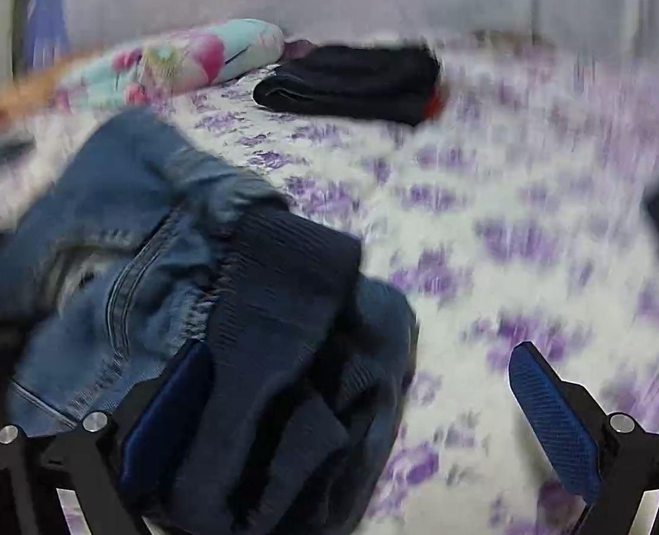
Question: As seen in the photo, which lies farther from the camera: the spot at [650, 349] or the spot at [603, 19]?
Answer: The spot at [603, 19]

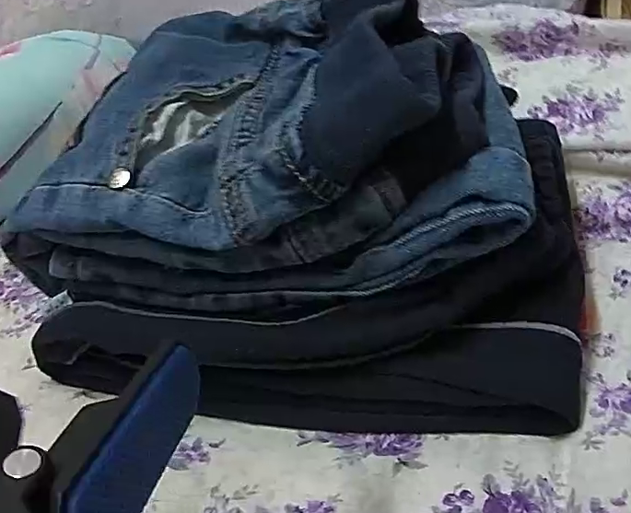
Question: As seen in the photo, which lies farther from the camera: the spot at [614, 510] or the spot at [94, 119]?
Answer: The spot at [94, 119]

